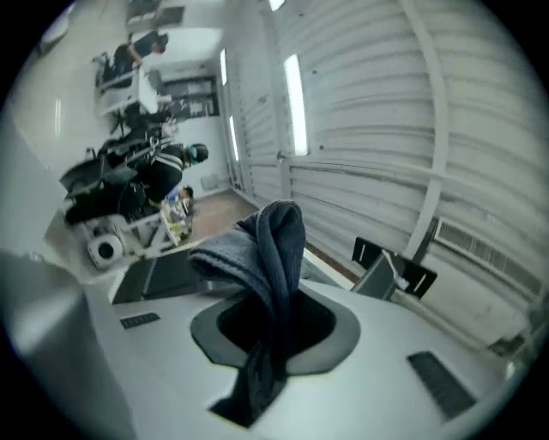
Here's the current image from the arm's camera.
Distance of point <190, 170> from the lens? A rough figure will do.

approximately 160 inches

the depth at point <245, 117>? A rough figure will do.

approximately 116 inches

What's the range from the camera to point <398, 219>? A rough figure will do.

approximately 40 inches

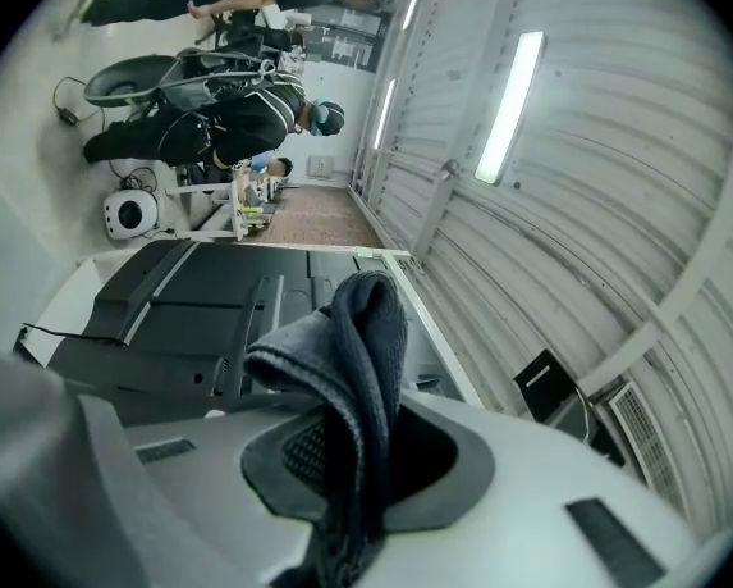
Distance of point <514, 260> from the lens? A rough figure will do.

approximately 49 inches

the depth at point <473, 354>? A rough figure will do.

approximately 56 inches

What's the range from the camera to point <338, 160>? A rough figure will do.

approximately 165 inches

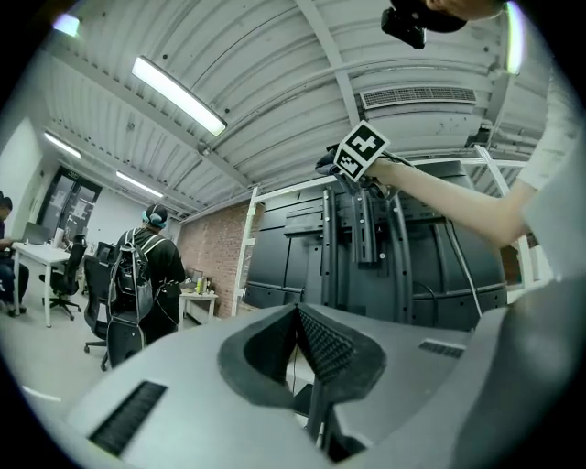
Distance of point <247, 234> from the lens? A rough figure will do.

approximately 46 inches

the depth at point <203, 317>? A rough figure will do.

approximately 84 inches

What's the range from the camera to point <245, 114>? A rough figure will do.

approximately 51 inches

